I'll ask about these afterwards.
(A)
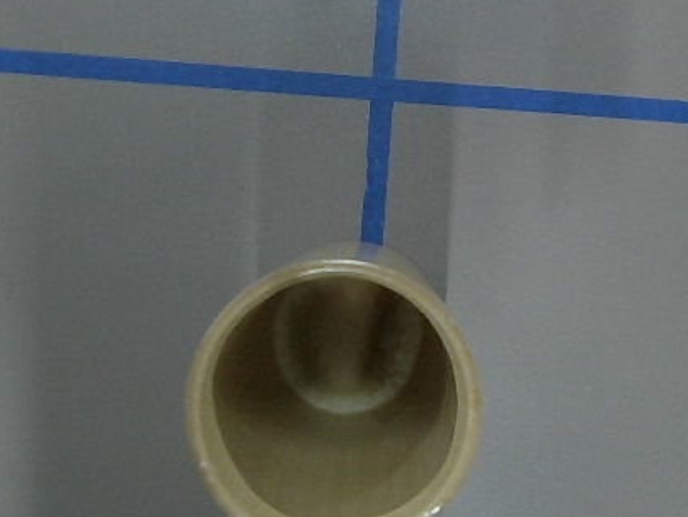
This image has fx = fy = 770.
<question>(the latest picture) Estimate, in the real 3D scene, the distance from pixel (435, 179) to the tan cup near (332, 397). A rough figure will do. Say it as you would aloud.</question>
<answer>ten centimetres</answer>
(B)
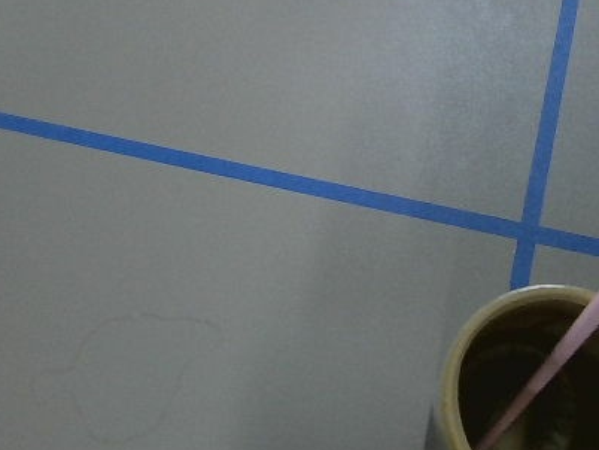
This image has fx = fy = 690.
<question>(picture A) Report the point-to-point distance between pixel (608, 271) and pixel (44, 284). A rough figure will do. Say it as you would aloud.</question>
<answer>twenty-five centimetres</answer>
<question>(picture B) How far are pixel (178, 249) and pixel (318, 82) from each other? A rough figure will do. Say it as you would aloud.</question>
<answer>thirteen centimetres</answer>
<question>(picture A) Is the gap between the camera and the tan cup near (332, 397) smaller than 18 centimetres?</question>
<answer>nope</answer>
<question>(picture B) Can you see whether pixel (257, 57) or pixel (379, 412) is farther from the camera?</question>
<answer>pixel (257, 57)</answer>
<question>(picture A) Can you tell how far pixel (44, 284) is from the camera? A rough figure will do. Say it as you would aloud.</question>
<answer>thirty-four centimetres</answer>
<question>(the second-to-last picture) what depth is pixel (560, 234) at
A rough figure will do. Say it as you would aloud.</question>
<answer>thirty-three centimetres</answer>
